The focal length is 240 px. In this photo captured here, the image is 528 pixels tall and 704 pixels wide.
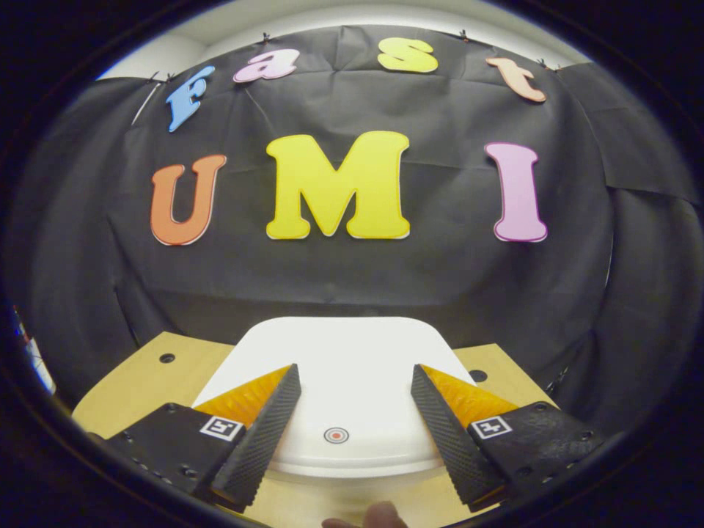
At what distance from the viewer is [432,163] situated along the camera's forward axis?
1.574 ft

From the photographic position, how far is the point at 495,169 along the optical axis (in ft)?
1.505

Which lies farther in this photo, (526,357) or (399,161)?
(526,357)

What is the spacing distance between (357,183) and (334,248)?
172 mm

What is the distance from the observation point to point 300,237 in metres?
0.533

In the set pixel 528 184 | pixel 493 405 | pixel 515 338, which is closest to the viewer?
pixel 493 405

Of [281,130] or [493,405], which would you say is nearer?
[493,405]

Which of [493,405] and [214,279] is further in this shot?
[214,279]

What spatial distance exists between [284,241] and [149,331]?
677mm

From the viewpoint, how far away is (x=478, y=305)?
53.7cm

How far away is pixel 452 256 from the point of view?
51.3cm

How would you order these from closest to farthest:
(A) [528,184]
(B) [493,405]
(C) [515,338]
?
(B) [493,405] < (A) [528,184] < (C) [515,338]

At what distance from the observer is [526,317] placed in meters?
0.534

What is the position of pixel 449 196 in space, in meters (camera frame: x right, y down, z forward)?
(0.217, -0.175, 0.489)

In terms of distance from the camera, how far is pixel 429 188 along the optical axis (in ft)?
1.610

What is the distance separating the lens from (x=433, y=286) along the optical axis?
1.745 ft

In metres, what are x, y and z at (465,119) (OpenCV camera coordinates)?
(0.283, -0.427, 0.454)

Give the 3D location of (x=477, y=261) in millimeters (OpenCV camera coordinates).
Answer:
(291, -14, 509)

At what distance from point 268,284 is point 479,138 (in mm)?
665

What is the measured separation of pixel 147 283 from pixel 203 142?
1.769ft

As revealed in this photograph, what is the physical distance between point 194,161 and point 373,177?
0.508 m

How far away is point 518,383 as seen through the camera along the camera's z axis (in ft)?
1.243

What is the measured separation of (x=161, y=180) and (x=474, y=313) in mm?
1003
